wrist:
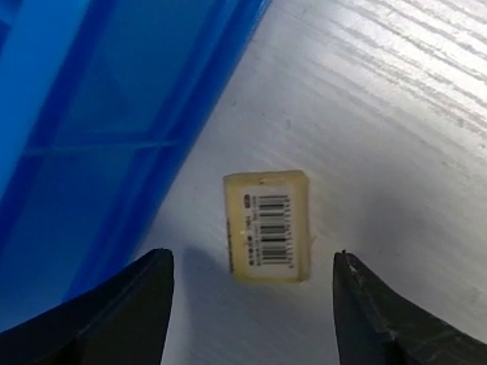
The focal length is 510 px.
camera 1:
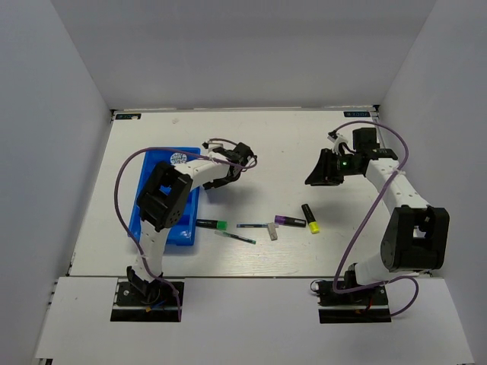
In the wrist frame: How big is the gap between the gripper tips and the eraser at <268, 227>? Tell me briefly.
Close to 1.1 centimetres.
